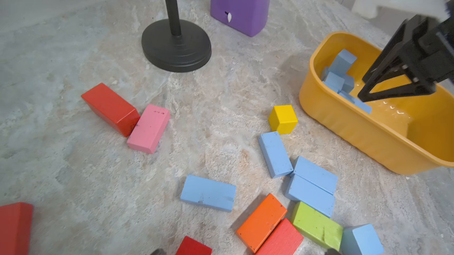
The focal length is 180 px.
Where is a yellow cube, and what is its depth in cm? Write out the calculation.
Pixel: (282, 119)
Edge pixels: (281, 105), (284, 133)
Apparent size = √((284 - 281)² + (133 - 105)²) = 28 px
Real size ≈ 3.8 cm
Depth = focal length · real size / apparent size = 180 · 3.8 / 28 = 24.4 cm
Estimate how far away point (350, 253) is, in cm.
20.0
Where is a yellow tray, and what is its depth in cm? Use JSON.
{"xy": [416, 126], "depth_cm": 31.1}
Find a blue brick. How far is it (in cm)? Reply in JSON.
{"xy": [362, 246], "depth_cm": 19.0}
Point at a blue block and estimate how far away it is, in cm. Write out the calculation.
Pixel: (203, 192)
Edge pixels: (183, 187), (233, 199)
Apparent size = √((233 - 183)² + (199 - 187)²) = 51 px
Real size ≈ 5.7 cm
Depth = focal length · real size / apparent size = 180 · 5.7 / 51 = 20.1 cm
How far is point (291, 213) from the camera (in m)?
0.216
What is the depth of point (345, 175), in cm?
25.7
